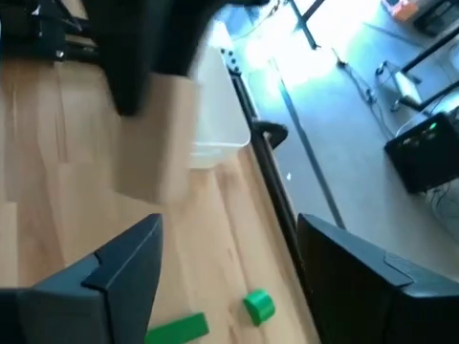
Q: Starting from the current fingertip position, how should the arm move in the gripper frame to reach the green block at 258,302?
A. right 5.9 centimetres / down 24.1 centimetres / forward 21.9 centimetres
B. right 5.9 centimetres / up 24.1 centimetres / forward 21.9 centimetres
C. left 5.9 centimetres / down 24.1 centimetres / forward 21.9 centimetres
D. left 5.9 centimetres / up 24.1 centimetres / forward 21.9 centimetres
A: A
